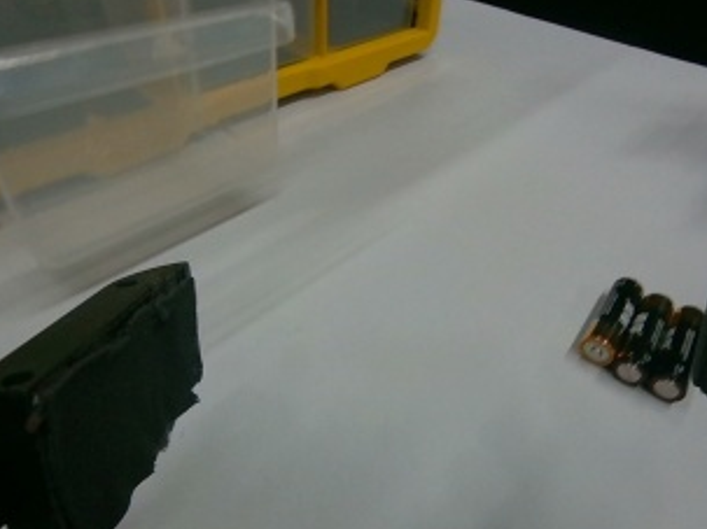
Would you say point (570,262) or point (442,334) is farther from the camera? Return JSON.
Answer:
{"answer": "point (570,262)"}
From this vantage point, how far off is the batteries at (645,336) in millimeters? Return JSON.
Answer:
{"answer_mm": 194}
Estimate how far from the lens point (411,110) is. (Unit: millimeters) Return JSON.
Answer:
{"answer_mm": 374}
Depth-wise, which is further back, point (204,248) or point (542,332)? Return JSON.
Answer:
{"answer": "point (204,248)"}
Distance of point (351,434) from the lens in millimeters? Return JSON.
Answer:
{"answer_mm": 174}
I'd like the distance from the camera to point (330,245). (Unit: millimeters) Return JSON.
Answer:
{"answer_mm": 251}
Straight-line distance, the batteries at (645,336) to point (330,245) in millimeters? Return JSON.
Answer:
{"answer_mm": 146}
Straight-line distance, point (351,434) to point (442,334) in millimeters? Return JSON.
Answer:
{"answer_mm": 60}
